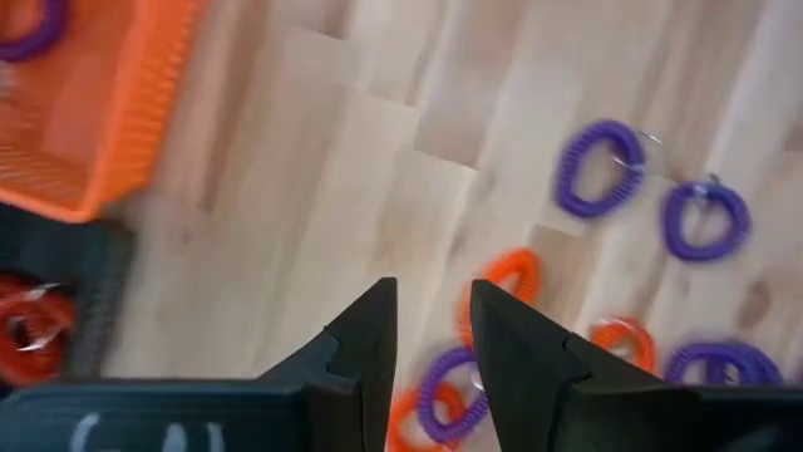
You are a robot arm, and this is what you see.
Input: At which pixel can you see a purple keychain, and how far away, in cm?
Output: (x=26, y=29), 20 cm
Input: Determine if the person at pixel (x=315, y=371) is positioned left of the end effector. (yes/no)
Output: I'd need a view that shows the person, and this one doesn't.
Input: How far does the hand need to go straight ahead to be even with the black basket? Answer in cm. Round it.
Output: 10 cm
